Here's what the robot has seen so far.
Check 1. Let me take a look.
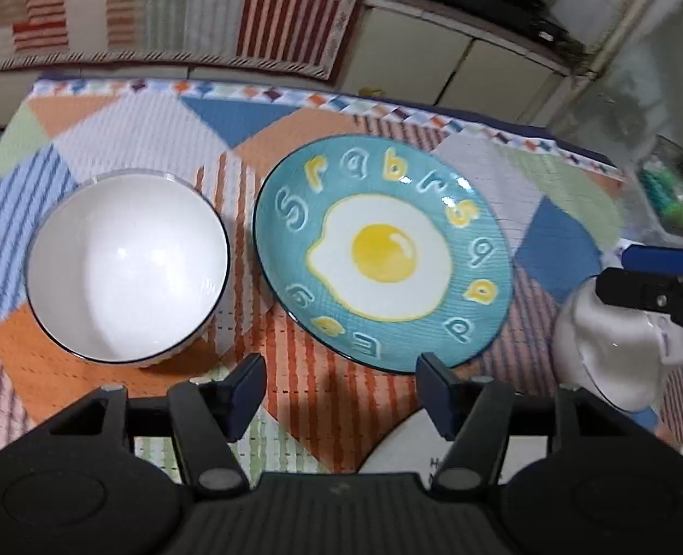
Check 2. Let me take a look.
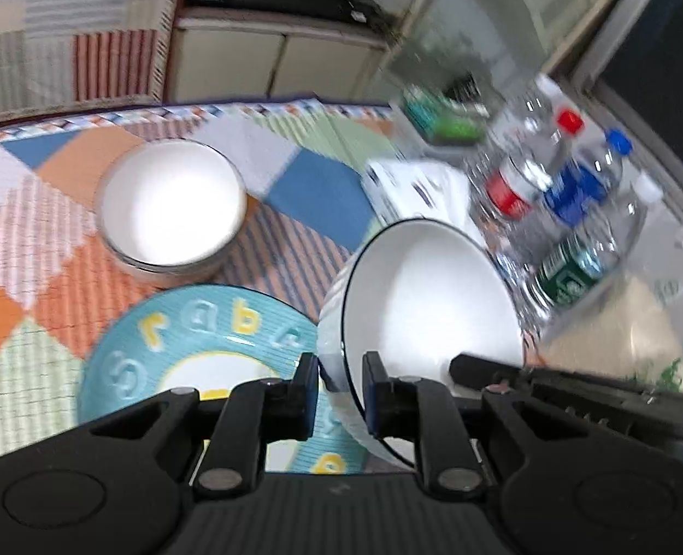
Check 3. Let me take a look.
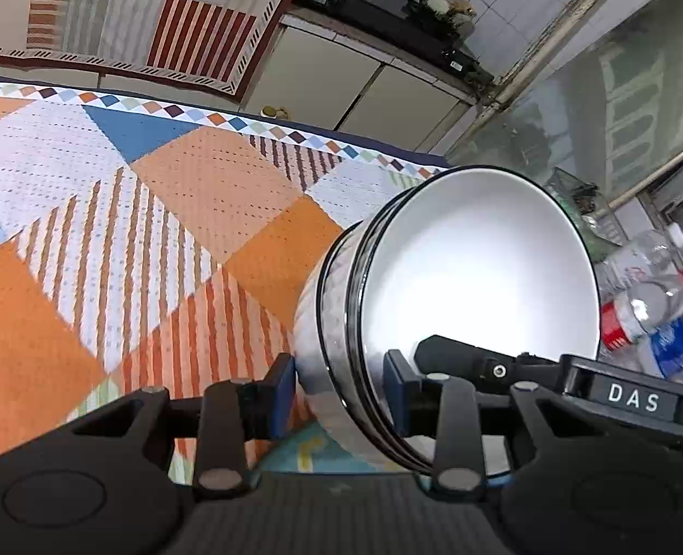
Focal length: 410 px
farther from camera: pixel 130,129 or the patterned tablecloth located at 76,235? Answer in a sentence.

My answer is pixel 130,129.

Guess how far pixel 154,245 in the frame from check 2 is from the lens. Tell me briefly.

About 11 inches from the camera.

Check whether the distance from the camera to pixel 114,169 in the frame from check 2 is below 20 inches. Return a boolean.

true

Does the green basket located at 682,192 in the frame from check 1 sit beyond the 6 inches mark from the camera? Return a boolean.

true

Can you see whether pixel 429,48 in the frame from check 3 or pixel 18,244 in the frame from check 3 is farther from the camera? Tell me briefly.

Pixel 429,48 in the frame from check 3, I'd say.

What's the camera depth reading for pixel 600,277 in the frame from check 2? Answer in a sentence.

I'd say 14 inches.

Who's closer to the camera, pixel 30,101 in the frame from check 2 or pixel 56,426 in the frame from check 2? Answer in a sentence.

Pixel 56,426 in the frame from check 2 is closer to the camera.

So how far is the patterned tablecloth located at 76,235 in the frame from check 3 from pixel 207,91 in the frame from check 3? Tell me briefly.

Estimated: 38 inches.

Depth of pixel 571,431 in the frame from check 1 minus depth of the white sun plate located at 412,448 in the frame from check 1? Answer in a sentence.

That's about -6 inches.

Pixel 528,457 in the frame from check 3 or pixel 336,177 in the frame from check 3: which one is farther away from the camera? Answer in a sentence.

I'd go with pixel 336,177 in the frame from check 3.

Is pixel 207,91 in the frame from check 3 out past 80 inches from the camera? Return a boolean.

false

